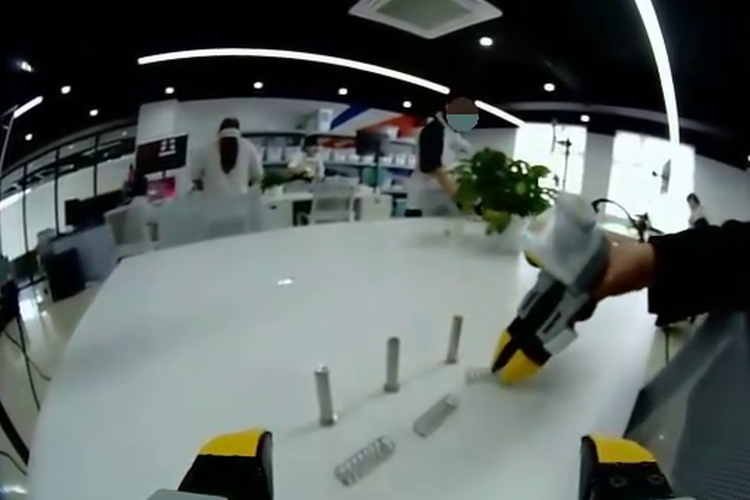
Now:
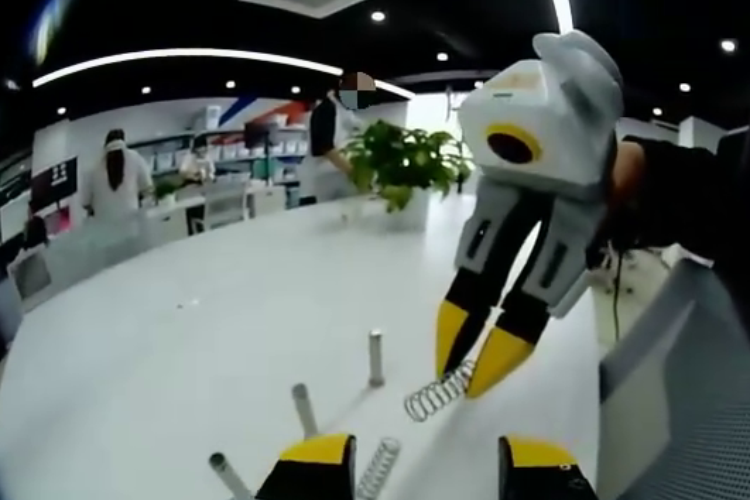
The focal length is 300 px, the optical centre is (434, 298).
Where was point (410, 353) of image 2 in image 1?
[483, 345]
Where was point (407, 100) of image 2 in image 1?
[516, 128]
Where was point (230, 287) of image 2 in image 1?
[338, 272]
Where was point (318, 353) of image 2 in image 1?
[408, 332]
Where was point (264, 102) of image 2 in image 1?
[376, 113]
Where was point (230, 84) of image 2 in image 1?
[343, 90]
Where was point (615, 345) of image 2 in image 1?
[659, 371]
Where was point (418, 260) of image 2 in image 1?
[507, 279]
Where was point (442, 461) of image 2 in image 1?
[486, 422]
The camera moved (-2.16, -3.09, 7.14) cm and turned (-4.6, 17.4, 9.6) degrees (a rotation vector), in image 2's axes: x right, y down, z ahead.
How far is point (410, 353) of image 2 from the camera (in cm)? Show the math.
Match in image 1: (483, 345)
Lens distortion: small
Corrected for the turn = (483, 345) rotated by (4.6, -17.4, -9.6) degrees = (397, 319)
Parallax in y = 319 - 353 = -34 px
Pixels from centre = 319 - 298 = 21 px
Depth = (focal length * move down - pixels from centre * move ahead) / parallax = (300 * (-3.09) - 21 * 7.14) / (-34) = (-927 - 149.94) / (-34) = -1076.94 / (-34) = 31.7 cm
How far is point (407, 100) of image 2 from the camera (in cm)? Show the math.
Match in image 1: (516, 128)
Lens distortion: too large to triangulate
Depth by eye: about 464.9 cm
